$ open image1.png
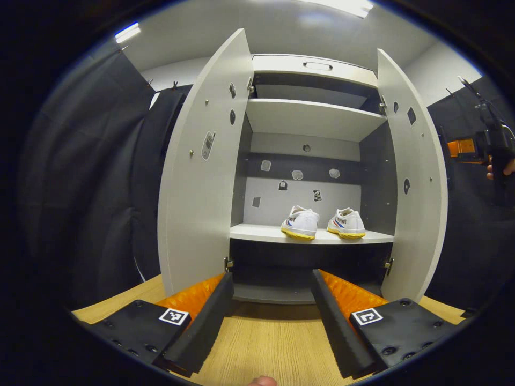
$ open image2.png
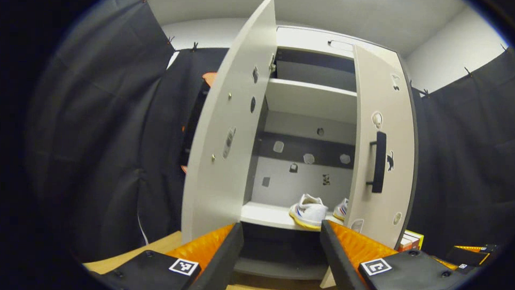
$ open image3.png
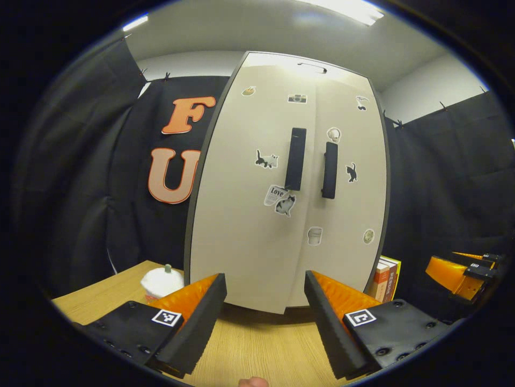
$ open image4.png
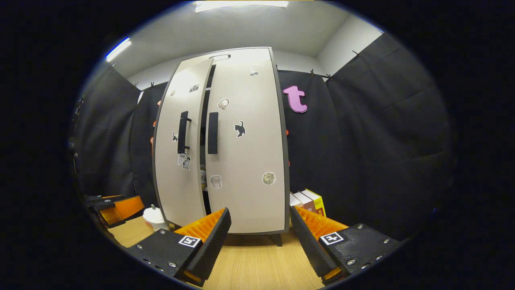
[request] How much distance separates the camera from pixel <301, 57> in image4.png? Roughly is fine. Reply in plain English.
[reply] I'd estimate 1719 mm.
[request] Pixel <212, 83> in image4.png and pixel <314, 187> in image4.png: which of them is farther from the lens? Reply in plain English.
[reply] It's pixel <314, 187> in image4.png.
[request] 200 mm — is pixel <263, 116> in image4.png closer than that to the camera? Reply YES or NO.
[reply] NO
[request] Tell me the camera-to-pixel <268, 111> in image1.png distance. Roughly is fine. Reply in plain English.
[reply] The camera is 546 mm from pixel <268, 111> in image1.png.
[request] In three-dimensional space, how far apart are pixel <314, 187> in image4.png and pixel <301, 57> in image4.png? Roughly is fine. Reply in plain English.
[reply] Just about 2430 mm.
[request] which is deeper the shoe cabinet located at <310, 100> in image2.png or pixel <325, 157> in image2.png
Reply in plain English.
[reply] My answer is pixel <325, 157> in image2.png.
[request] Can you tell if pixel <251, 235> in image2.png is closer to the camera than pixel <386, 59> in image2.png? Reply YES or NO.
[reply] NO
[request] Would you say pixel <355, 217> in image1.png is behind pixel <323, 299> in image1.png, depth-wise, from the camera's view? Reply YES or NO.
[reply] YES
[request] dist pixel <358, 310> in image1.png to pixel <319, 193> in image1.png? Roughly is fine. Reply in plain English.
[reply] Somewhere around 655 mm.
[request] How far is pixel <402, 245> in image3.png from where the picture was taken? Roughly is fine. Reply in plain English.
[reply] I'd say 833 mm.
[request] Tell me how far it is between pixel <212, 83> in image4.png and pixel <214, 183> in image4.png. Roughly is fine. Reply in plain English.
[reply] About 448 mm apart.
